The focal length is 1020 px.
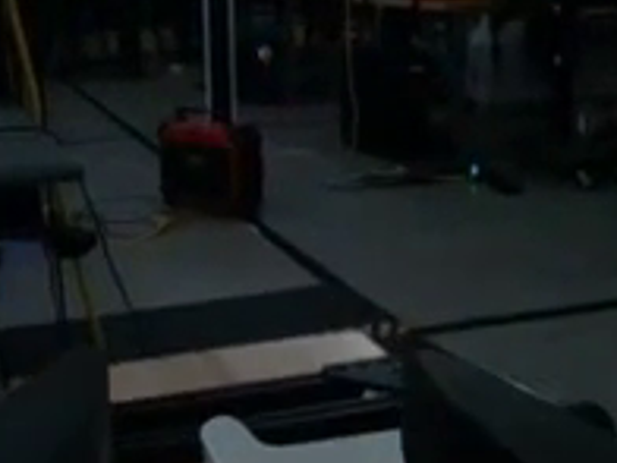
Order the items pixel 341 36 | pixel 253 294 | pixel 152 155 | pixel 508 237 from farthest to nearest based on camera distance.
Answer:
1. pixel 341 36
2. pixel 152 155
3. pixel 508 237
4. pixel 253 294

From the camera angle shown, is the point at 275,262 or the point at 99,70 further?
the point at 99,70

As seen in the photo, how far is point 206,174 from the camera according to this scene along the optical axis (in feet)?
14.925

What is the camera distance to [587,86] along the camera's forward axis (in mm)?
5254

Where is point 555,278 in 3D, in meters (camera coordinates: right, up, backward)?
(0.854, -0.166, -3.779)

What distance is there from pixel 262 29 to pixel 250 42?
3.87 inches

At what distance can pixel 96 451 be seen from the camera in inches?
3.69

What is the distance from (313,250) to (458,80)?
1.690m

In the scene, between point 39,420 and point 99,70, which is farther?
point 99,70

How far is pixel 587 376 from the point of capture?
3.019 metres

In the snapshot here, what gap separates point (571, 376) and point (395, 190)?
2.094 metres

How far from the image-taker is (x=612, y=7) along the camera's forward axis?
5025mm

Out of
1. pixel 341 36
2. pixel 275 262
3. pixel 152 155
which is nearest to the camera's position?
pixel 275 262

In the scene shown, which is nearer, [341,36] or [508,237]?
[508,237]

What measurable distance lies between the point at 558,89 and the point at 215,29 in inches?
69.80

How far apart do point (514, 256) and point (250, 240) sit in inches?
40.29

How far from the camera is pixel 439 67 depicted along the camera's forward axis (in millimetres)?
5326

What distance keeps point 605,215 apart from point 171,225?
1842 millimetres

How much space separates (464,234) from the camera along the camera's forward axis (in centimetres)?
429.6

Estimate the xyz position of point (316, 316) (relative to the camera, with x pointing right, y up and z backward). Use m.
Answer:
(0.013, -0.275, -3.362)

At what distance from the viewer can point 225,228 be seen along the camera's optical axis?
4.333 meters

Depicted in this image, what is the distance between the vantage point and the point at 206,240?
13.722ft

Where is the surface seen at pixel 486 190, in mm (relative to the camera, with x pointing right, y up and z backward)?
(812, 193, -4978)
